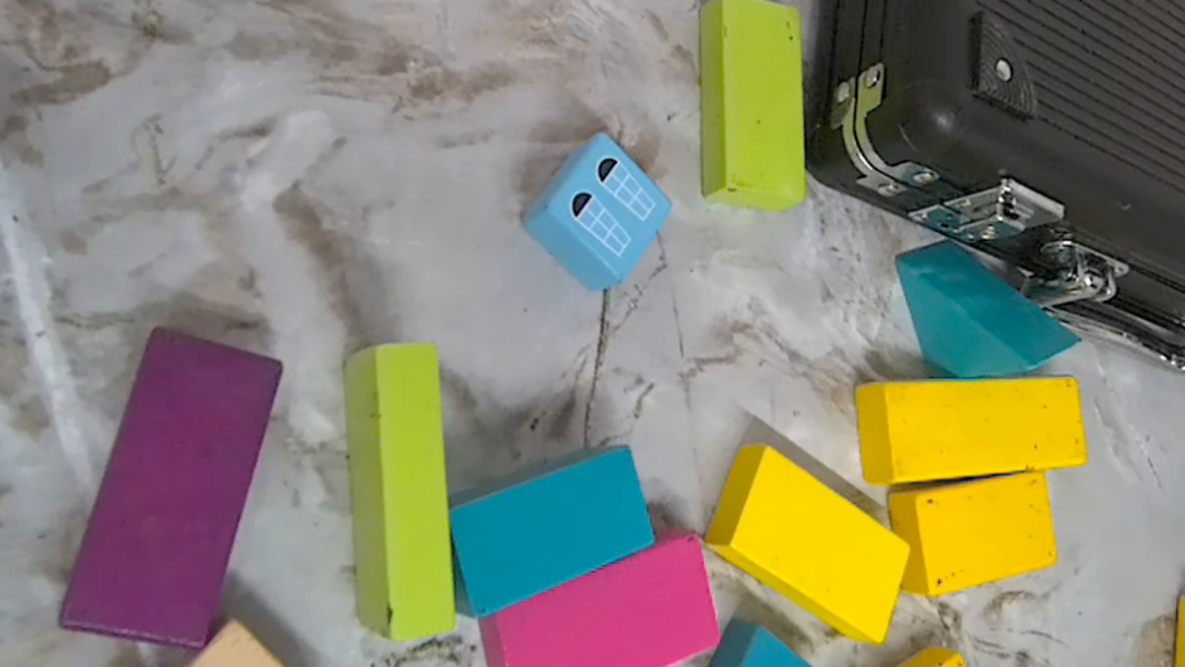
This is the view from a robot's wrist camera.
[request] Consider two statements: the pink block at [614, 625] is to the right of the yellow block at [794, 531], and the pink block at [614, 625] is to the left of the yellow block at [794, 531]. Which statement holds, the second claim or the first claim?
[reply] the second claim
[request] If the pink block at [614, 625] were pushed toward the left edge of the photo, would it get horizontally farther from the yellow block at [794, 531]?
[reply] yes
